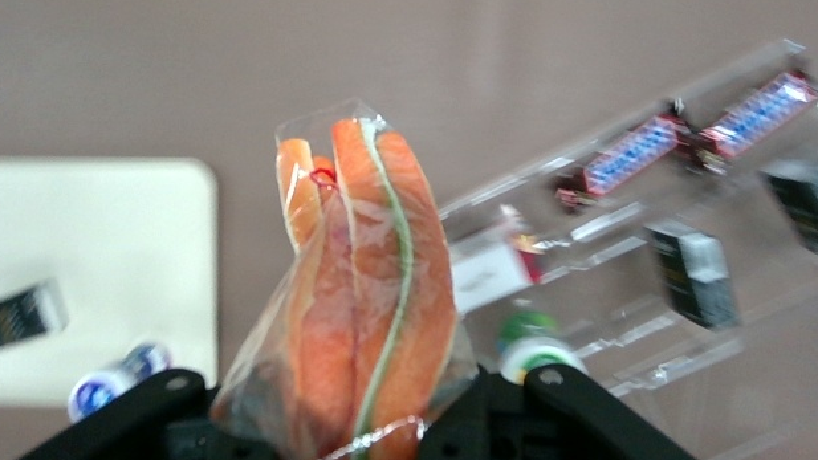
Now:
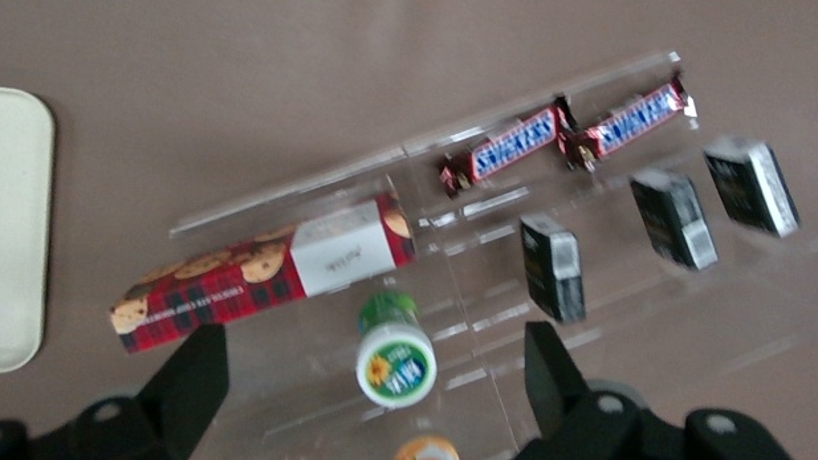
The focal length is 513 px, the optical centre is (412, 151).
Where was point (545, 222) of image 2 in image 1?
[678, 227]
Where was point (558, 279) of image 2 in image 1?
[703, 282]
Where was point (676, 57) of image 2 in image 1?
[797, 47]
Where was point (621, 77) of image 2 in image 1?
[733, 74]
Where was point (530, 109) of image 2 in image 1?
[641, 119]
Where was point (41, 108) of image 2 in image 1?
[203, 174]
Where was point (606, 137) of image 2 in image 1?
[730, 137]
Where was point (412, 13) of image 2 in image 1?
[511, 46]
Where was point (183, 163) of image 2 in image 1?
hidden
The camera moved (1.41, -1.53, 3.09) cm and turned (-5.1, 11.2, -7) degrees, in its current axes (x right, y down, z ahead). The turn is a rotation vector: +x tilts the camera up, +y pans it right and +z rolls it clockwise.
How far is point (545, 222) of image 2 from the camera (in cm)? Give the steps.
In image 1: (678, 227)
Lens distortion: small
With the camera's turn undone = (678, 227) rotated by (5.1, -11.2, 7) degrees = (552, 200)
Shift in y = 200 − 222 = -22 px
Pixels from centre = 200 − 151 = 49 px
Depth = (focal length × move down − pixels from centre × move ahead) / shift = (513 × (-1.53) − 49 × 3.09) / (-22) = (-784.89 − 151.41) / (-22) = -936.3 / (-22) = 42.6 cm
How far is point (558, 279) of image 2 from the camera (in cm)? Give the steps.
In image 1: (703, 282)
Lens distortion: small
With the camera's turn undone = (703, 282) rotated by (5.1, -11.2, 7) degrees = (565, 251)
Shift in y = 251 − 279 = -28 px
Pixels from centre = 251 − 151 = 100 px
Depth = (focal length × move down − pixels from centre × move ahead) / shift = (513 × (-1.53) − 100 × 3.09) / (-28) = (-784.89 − 309) / (-28) = -1093.89 / (-28) = 39.1 cm
